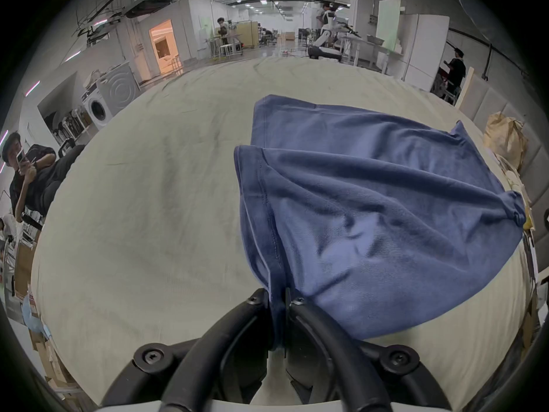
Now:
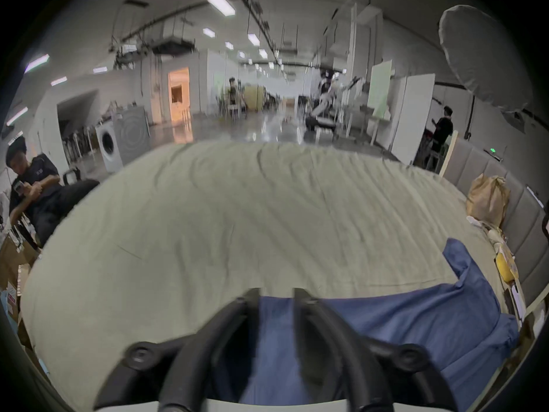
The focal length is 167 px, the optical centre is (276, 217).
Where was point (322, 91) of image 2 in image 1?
[324, 22]
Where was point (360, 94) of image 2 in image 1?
[367, 26]
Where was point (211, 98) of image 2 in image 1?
[200, 43]
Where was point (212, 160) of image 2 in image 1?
[205, 78]
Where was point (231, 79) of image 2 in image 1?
[220, 20]
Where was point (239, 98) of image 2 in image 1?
[232, 37]
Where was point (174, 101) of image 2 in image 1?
[161, 55]
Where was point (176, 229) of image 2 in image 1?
[166, 127]
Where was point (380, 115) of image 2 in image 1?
[390, 47]
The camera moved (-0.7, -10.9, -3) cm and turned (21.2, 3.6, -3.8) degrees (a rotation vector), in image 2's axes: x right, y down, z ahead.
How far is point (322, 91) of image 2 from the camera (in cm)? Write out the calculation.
Match in image 1: (324, 22)
Lens distortion: too large to triangulate
Depth by eye ≈ 292.4 cm
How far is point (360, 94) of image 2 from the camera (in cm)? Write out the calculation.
Match in image 1: (367, 26)
Lens distortion: too large to triangulate
Depth by eye ≈ 388.1 cm
